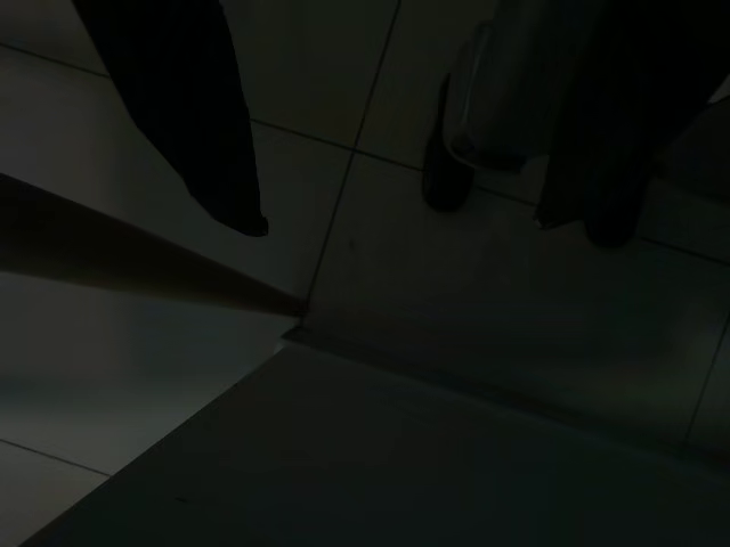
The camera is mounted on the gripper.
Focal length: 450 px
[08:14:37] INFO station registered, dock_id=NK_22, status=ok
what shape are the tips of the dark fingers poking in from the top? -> tapered, narrowing towards the end
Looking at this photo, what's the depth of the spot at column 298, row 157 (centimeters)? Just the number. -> 64.5
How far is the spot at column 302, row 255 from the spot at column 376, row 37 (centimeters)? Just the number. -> 32.2
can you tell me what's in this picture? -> a very dark view down at a tiled floor, with two dark gripper fingers at the top, a brownish pole-like thing on the left and a flat dark panel at the bottom.
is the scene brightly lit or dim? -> very dim
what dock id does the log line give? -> NK_22
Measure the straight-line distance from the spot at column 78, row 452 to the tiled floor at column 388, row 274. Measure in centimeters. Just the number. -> 59.0
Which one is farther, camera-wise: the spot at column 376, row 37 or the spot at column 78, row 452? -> spot at column 78, row 452
